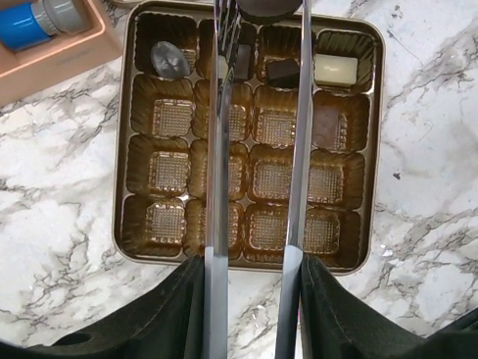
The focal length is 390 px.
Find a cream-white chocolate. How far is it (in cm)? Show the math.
Location: (332, 70)
Opposite edges: (333, 85), (336, 56)
Apparent size = √((336 − 333)² + (85 − 56)²) = 29 px
Real size ≈ 2.3 cm
Depth = focal length × real size ÷ apparent size = 390 × 2.3 ÷ 29 = 30.9 cm
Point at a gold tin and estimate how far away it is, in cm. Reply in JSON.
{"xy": [165, 114], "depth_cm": 31.8}
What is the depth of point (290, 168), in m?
0.324
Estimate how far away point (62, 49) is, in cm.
27.5
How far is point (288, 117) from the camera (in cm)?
32.3
